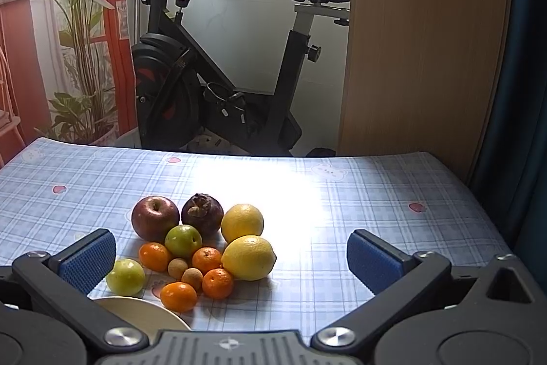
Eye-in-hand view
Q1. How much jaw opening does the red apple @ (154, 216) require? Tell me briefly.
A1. 5.7 cm

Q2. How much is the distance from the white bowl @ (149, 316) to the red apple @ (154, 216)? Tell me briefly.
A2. Just about 13.7 cm.

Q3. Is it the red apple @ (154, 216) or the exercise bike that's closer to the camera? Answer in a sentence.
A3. The red apple is nearer.

